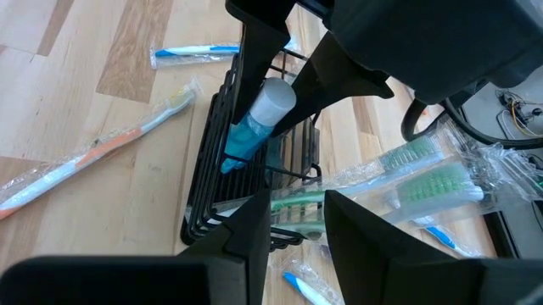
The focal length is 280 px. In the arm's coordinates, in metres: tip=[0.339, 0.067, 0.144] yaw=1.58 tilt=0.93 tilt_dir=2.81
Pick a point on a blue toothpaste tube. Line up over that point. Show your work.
Blue toothpaste tube: at (246, 135)
Going straight down, the gripper lands at: (211, 254)
Gap right in the picture ≈ -0.006 m (measured parallel to the ground, though from here the point appears right of the landing spot)
Gap up in the picture ≈ 0.059 m
Picture right, in the arm's axes = (cos(yaw), sin(yaw)) = (cos(1.58), sin(1.58)) = (-0.009, 1.000)
Picture up, in the arm's axes = (-sin(yaw), cos(yaw)) = (-1.000, -0.009)
Move = gap right × picture right + gap up × picture up = -0.006 × (-0.009, 1.000) + 0.059 × (-1.000, -0.009) = (-0.059, -0.007) m
New position = tip + move = (0.339, 0.067) + (-0.059, -0.007) = (0.280, 0.060) m
Length of the move = √((-0.059)² + (-0.007)²) = 0.059 m
Lined up before the move (within 0.02 m)? 0.059 ≥ 0.02, so no
